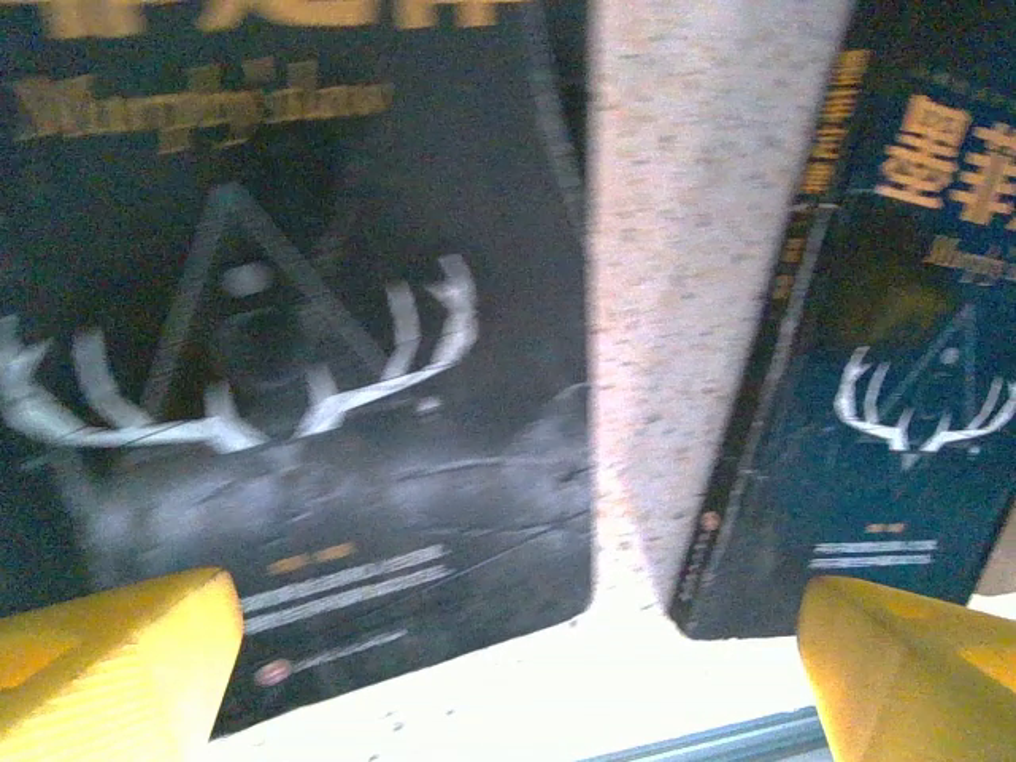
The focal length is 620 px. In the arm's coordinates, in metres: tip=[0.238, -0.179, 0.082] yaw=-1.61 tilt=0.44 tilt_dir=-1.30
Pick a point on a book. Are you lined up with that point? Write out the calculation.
Book: pixel (865, 461)
Where the gripper would land: (417, 454)
Error right in the picture ≈ 0.151 m
Error up in the picture ≈ -0.031 m
Picture right, in the arm's axes = (cos(yaw), sin(yaw)) = (cos(-1.61), sin(-1.61)) = (-0.039, -0.999)
Picture up, in the arm's axes = (-sin(yaw), cos(yaw)) = (0.999, -0.039)
Move = error right * picture right + error up * picture up = 0.151 * (-0.039, -0.999) + (-0.031) * (0.999, -0.039) = (-0.037, -0.150) m
Goal = tip + move = (0.238, -0.179) + (-0.037, -0.150) = (0.201, -0.329) m
Distance to move = sqrt((-0.037)^2 + (-0.150)^2) = 0.154 m
Lined up (within 0.02 m)? 0.154 >= 0.02, so no
